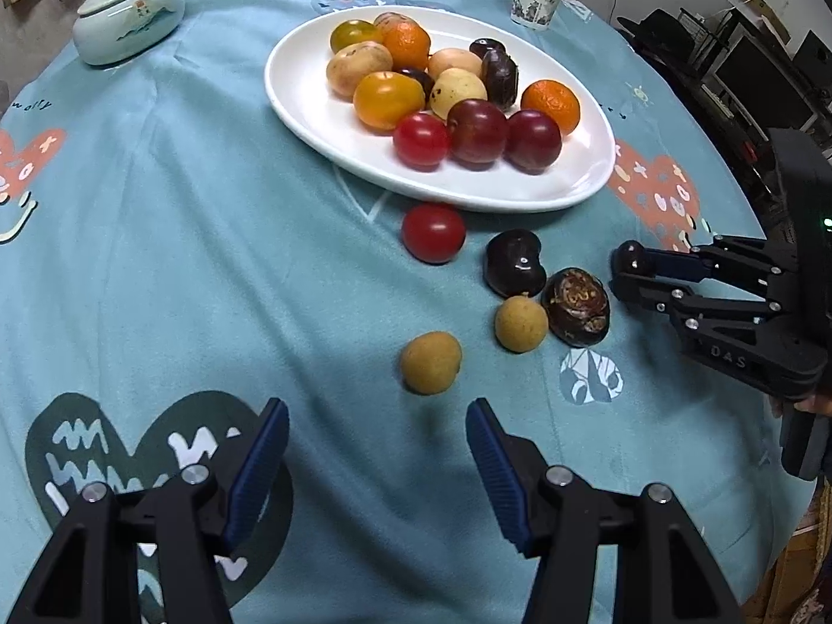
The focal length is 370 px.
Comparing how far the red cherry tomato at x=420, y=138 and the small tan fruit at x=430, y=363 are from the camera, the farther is the red cherry tomato.
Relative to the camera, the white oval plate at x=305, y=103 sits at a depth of 8.1 inches.
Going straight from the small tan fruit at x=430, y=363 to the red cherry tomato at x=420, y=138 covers 4.7 inches.
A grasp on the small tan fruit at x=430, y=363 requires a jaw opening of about 1.0 inches.
